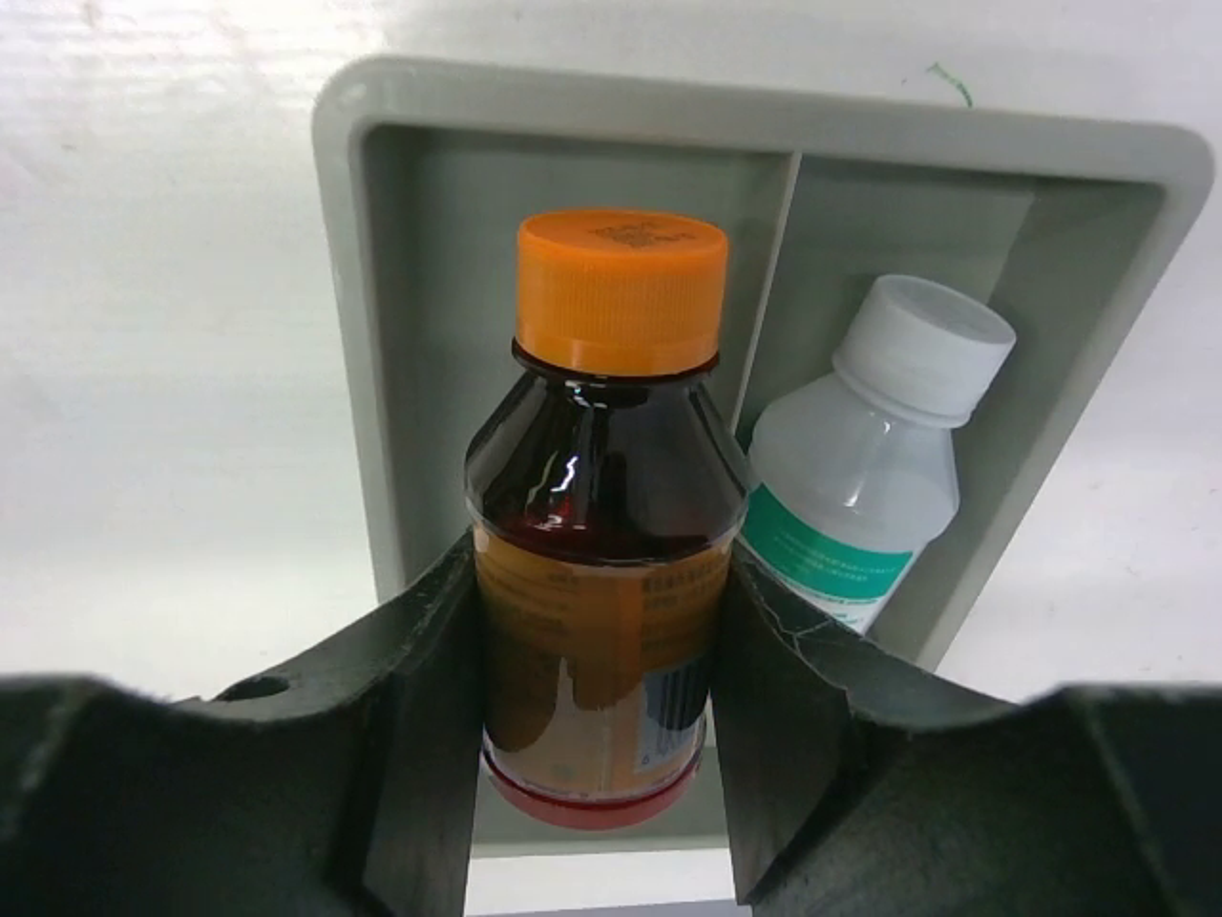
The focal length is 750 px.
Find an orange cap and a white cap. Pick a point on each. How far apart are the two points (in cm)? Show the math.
Orange cap: pixel (621, 287), depth ~ 8.9 cm
White cap: pixel (927, 348), depth ~ 13.5 cm
Offset across the image ~ 5.6 cm
Depth offset = 13.5 - 8.9 = 4.6 cm
Straight-line distance = sqrt(offset across the image**2 + depth offset**2) = sqrt(5.6**2 + 4.6**2) = 7.2 cm
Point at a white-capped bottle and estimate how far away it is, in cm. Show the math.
Position in the image: (854, 491)
Edge pixels: (809, 385), (958, 502)
Span in pixels = sqrt((958 - 809)**2 + (502 - 385)**2) = 189 px
True span ~ 3.9 cm
Distance = focal length * true span / span in pixels = 750 * 3.9 / 189 = 15.5 cm
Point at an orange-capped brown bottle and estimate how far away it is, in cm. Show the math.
Position in the image: (604, 469)
Edge pixels: (474, 519), (739, 519)
Span in pixels = 739 - 474 = 265 px
True span ~ 3.8 cm
Distance = focal length * true span / span in pixels = 750 * 3.8 / 265 = 10.8 cm
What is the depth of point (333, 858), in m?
0.064
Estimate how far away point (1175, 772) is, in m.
0.033
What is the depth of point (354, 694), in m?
0.069
